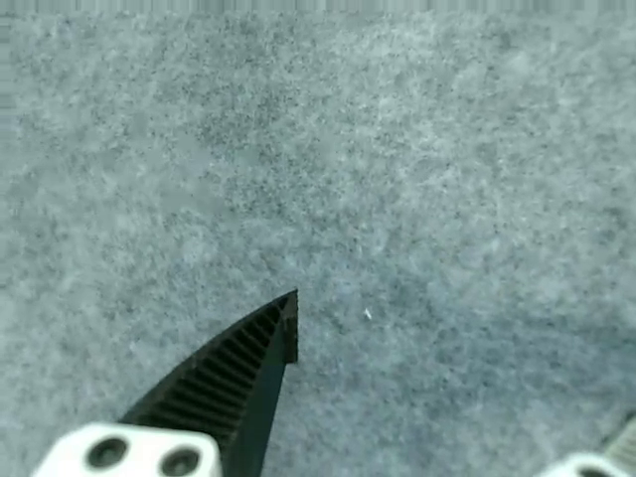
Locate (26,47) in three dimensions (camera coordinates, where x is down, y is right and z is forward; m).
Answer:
(-0.079, -0.119, 0.184)

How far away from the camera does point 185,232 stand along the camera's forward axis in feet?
0.475

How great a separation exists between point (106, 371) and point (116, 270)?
32mm

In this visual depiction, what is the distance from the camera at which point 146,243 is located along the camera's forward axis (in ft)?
0.486

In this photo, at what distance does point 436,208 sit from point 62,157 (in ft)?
0.445

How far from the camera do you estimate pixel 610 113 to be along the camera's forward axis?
0.116 m

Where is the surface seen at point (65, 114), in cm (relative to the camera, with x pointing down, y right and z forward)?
(-4.7, -9.5, 17.0)

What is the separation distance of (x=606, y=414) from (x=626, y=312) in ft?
0.079

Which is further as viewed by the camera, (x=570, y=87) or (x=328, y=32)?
(x=328, y=32)

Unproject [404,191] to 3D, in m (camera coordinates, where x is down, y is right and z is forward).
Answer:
(-0.013, 0.025, 0.127)

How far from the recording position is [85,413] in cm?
14.2

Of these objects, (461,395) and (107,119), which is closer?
(461,395)

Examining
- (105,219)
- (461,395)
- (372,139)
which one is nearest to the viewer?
(461,395)

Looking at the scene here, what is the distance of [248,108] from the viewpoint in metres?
0.148

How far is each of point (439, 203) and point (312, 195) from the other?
3.7cm

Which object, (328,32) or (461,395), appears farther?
(328,32)

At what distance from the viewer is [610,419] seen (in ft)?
0.337

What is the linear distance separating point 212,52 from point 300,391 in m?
0.116

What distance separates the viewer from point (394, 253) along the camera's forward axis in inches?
4.88

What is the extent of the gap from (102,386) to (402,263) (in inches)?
3.97

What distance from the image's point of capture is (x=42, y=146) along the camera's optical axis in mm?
170

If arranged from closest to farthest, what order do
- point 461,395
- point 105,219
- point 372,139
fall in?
point 461,395 → point 372,139 → point 105,219

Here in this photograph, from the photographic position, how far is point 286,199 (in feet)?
0.449
